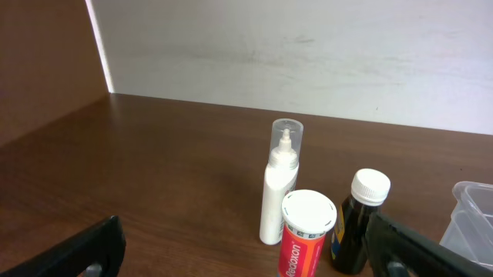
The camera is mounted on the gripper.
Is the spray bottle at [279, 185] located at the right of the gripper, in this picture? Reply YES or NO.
YES
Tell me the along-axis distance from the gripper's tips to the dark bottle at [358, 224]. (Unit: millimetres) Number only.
101
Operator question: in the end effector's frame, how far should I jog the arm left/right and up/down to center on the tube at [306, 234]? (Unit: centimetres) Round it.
right by 4 and down by 6
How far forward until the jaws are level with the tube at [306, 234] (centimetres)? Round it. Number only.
5
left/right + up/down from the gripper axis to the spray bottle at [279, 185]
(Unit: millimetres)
right by 31 and down by 73
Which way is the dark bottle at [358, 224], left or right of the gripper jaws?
right
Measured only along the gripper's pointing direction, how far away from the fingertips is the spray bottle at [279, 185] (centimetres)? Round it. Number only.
13
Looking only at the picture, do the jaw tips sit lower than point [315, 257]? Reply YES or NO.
NO
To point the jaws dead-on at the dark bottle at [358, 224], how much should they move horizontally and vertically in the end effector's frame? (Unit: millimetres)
right by 104 and down by 100
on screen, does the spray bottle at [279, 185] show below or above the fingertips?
above
